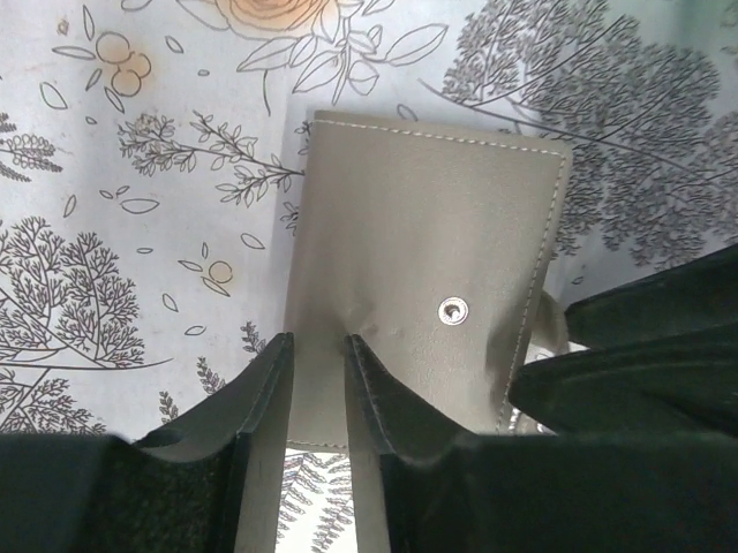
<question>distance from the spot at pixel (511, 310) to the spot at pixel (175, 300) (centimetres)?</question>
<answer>Looks like 10.5 centimetres.</answer>
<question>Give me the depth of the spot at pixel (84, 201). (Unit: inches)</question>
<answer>I'd say 5.7 inches.</answer>
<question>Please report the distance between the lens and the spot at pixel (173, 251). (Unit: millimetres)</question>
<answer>I'd say 151 millimetres.</answer>
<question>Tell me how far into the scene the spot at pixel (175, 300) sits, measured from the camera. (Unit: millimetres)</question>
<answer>The depth is 155 millimetres.</answer>
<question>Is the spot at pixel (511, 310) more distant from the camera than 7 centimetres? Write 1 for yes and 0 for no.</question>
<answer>1</answer>
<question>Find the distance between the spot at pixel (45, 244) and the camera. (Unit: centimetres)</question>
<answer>That's 14.4 centimetres.</answer>
